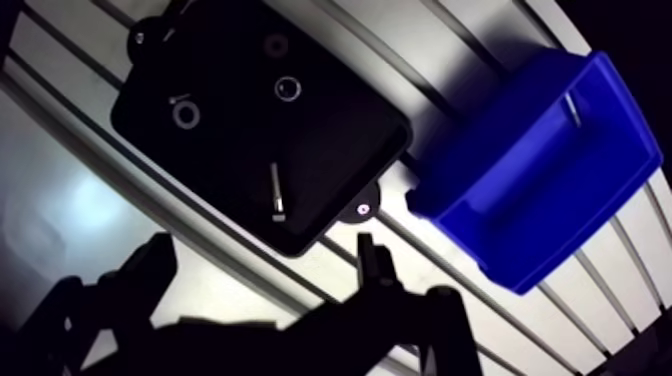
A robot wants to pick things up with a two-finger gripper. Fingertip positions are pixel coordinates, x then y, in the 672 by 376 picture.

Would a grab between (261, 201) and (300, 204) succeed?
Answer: Yes

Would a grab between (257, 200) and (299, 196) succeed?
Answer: Yes

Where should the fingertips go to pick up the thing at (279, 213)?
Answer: [[248, 194], [309, 191]]

